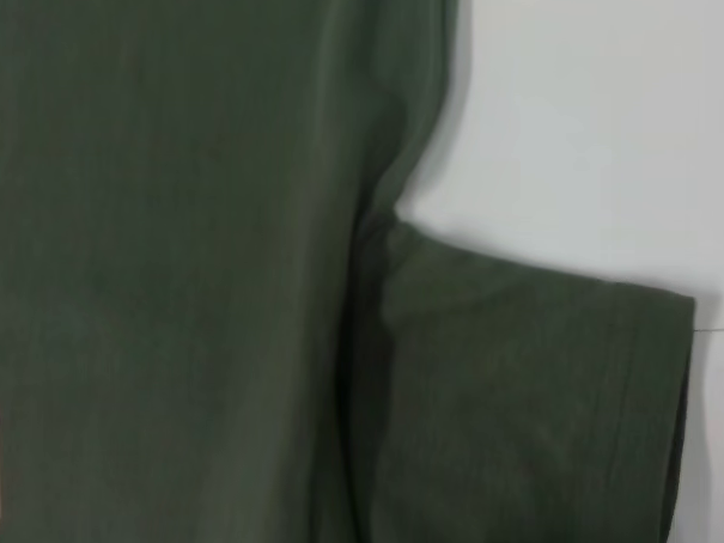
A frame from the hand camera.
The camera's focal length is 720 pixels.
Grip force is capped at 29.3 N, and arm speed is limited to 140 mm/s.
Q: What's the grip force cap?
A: 29.3 N
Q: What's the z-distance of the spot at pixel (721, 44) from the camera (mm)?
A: 215 millimeters.
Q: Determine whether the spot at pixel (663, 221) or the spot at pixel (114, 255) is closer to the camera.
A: The spot at pixel (663, 221).
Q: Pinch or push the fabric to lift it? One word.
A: Pinch
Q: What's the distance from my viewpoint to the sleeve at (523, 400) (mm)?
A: 203 millimeters.
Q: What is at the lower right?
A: A short dark green sleeve
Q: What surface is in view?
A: It is a smooth, plain white surface with a thin dark line at the right.
